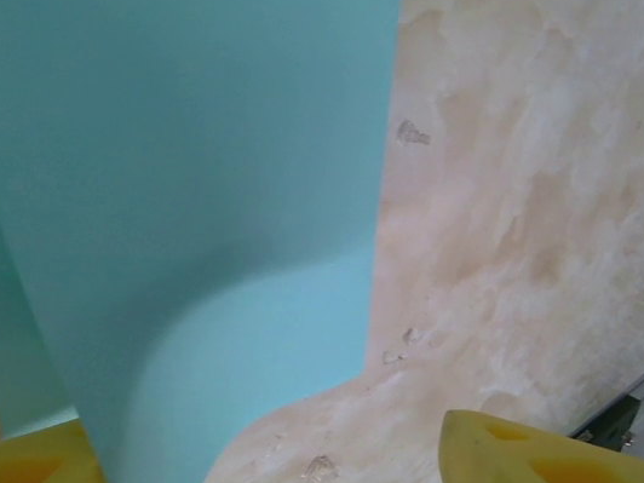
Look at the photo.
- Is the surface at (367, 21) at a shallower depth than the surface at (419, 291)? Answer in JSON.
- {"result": true}
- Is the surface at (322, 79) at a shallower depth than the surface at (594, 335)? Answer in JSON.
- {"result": true}
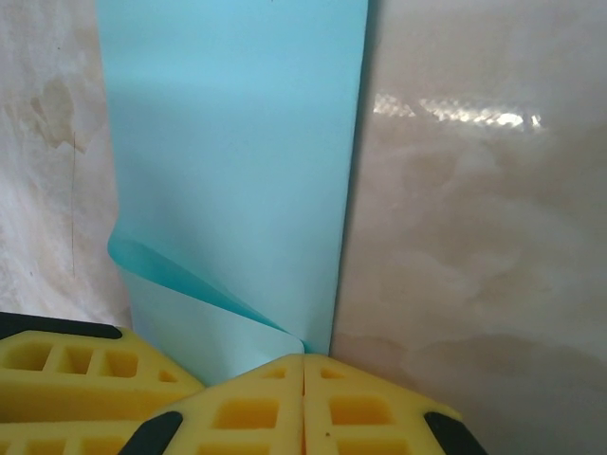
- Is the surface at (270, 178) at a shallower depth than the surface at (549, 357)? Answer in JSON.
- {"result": false}
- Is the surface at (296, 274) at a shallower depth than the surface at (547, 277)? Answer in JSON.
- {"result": false}
